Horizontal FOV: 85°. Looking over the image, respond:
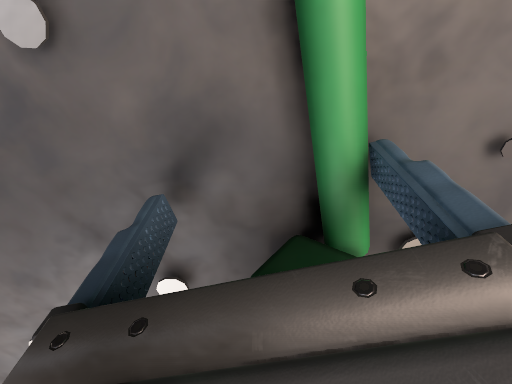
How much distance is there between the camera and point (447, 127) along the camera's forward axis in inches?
5.73

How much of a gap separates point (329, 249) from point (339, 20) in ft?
0.358

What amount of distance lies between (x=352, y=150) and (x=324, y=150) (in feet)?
0.040

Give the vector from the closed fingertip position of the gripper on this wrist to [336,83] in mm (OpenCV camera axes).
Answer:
(27, -39, -42)

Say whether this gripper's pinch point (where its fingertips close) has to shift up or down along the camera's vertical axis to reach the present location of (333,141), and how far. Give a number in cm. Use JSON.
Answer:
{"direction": "up", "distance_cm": 1.9}

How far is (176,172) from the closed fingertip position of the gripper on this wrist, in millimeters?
52

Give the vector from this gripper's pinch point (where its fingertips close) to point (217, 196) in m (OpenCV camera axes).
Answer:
(-0.028, 0.007, 0.016)

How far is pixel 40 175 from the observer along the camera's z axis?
162mm

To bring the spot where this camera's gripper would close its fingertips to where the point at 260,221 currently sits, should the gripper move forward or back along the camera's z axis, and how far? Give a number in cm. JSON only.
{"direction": "forward", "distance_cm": 2.5}

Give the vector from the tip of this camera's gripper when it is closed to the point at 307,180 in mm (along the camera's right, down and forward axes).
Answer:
(25, -3, 10)

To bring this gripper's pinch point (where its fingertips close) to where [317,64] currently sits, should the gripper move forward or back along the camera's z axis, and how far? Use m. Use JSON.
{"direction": "back", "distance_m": 0.042}

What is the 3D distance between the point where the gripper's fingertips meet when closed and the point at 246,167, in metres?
0.015

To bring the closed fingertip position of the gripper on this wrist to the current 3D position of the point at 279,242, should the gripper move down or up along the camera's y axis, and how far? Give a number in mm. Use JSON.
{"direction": "down", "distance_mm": 37}

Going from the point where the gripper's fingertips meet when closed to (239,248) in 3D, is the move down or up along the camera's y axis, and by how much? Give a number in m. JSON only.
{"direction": "down", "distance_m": 0.042}

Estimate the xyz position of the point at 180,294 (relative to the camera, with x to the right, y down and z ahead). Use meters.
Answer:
(-0.018, 0.025, 0.069)

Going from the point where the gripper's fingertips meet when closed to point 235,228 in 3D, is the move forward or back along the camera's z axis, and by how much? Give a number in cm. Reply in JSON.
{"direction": "forward", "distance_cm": 2.8}

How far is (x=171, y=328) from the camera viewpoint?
0.061 metres

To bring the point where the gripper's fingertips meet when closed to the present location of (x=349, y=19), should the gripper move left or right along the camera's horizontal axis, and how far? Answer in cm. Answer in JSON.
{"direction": "right", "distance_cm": 2.9}

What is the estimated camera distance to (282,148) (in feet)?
0.500
